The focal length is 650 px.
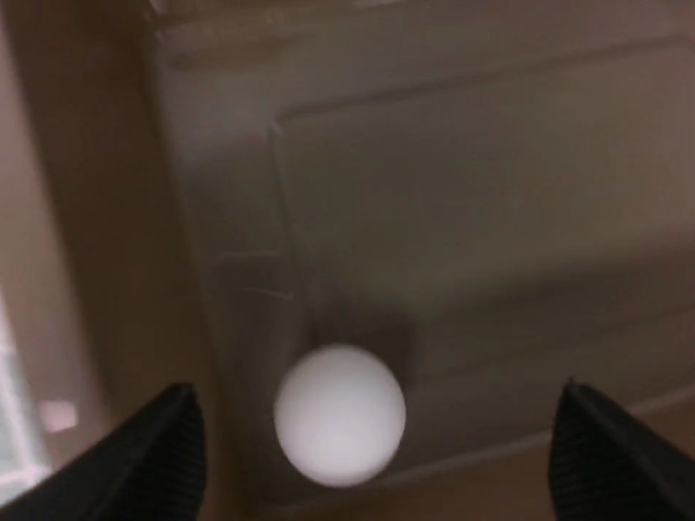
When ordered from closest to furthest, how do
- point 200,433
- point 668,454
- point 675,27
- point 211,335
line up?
point 668,454 → point 200,433 → point 211,335 → point 675,27

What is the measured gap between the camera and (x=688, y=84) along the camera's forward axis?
0.253 meters

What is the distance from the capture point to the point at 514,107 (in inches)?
9.45

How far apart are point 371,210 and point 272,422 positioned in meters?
0.081

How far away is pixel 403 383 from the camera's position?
231 millimetres

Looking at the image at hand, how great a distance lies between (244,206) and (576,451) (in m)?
0.147

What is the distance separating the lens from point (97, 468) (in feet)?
0.282

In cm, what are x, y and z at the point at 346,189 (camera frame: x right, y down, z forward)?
(0.0, -2.5, 23.0)

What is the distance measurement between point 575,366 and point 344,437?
106mm

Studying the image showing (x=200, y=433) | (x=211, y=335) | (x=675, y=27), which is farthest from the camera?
(x=675, y=27)

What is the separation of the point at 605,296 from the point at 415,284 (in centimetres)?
7.4

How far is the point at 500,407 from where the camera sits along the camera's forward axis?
0.236 meters

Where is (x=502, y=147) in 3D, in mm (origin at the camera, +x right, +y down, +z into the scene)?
(57, -41, 239)

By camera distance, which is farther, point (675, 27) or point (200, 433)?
point (675, 27)

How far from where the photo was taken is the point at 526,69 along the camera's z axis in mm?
241

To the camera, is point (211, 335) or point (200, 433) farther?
point (211, 335)

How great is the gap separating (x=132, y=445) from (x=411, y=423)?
0.152 meters

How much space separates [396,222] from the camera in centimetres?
23.2

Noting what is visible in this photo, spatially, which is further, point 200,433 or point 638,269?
point 638,269

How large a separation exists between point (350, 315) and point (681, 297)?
0.130m

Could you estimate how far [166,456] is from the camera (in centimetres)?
9.8

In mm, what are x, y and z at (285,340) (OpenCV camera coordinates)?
(-21, 27, 224)

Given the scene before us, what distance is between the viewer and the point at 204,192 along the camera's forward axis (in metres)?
0.222
